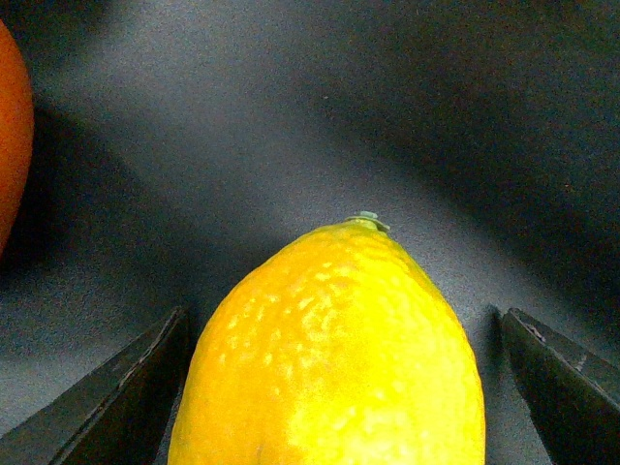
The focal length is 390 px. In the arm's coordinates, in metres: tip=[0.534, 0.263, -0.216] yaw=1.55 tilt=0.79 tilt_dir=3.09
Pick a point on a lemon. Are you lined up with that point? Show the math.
Lemon: at (334, 350)
Going straight down, the gripper lands at: (339, 324)
Offset right in the picture ≈ -0.006 m
Offset up in the picture ≈ -0.006 m
Picture right, in the arm's axes = (cos(yaw), sin(yaw)) = (cos(1.55), sin(1.55)) = (0.021, 1.000)
Picture up, in the arm's axes = (-sin(yaw), cos(yaw)) = (-1.000, 0.021)
Move = offset right · picture right + offset up · picture up = -0.006 · (0.021, 1.000) + (-0.006) · (-1.000, 0.021) = (0.006, -0.006) m
New position = tip + move = (0.534, 0.263) + (0.006, -0.006) = (0.540, 0.257) m
Length of the move = √(0.006² + (-0.006)²) = 0.008 m
Lined up (within 0.02 m)? 0.008 < 0.02, so yes
